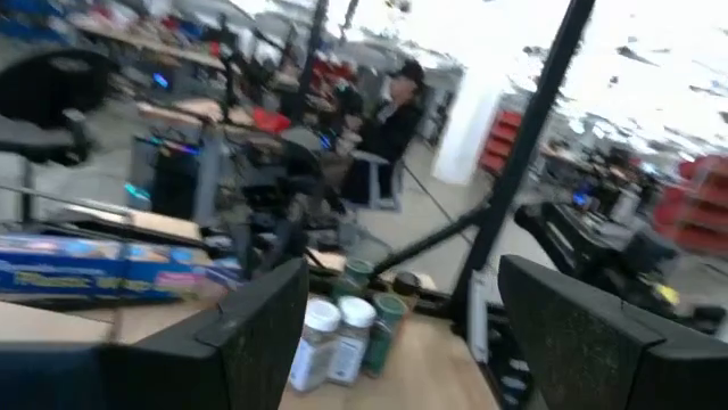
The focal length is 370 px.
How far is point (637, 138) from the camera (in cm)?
405.7
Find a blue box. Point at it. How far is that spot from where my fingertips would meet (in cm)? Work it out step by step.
Where the fingertips would meet: at (400, 272), depth ≈ 11.0 cm
Blue box: at (54, 265), depth ≈ 47.0 cm
Ahead = object depth - fingertip depth = 47.0 - 11.0 = 36.0 cm
Right of the fingertips ≈ -41.4 cm
Down from the fingertips ≈ 5.6 cm
Total distance = √(ahead² + right² + down²) = √(36.0² + (-41.4)² + 5.6²) = 55.1 cm
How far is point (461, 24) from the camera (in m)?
4.018
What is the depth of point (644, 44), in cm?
379.1
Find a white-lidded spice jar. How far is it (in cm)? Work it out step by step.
Pixel: (357, 311)
Edges: (346, 384), (358, 299)
Apparent span = √((358 - 346)² + (384 - 299)²) = 86 px
True span ≈ 11.4 cm
Distance = focal length × true span / apparent span = 370 × 11.4 / 86 = 49.0 cm
